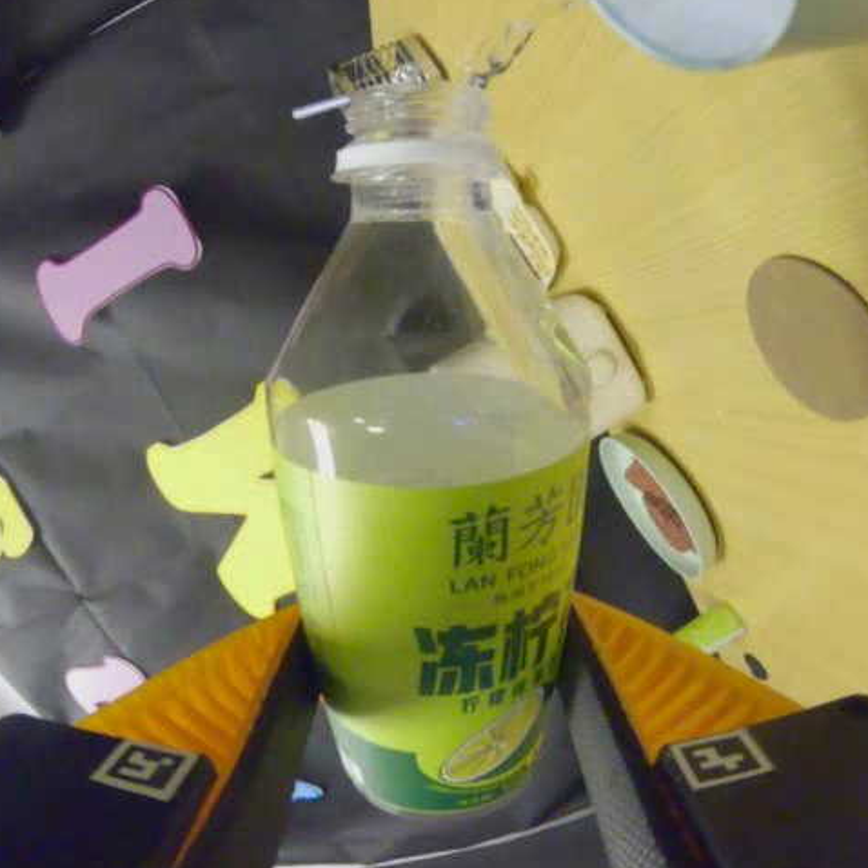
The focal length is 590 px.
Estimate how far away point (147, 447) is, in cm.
80.2
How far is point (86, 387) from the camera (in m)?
0.791
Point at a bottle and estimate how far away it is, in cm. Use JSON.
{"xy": [427, 445], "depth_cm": 8.6}
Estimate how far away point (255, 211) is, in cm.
76.9
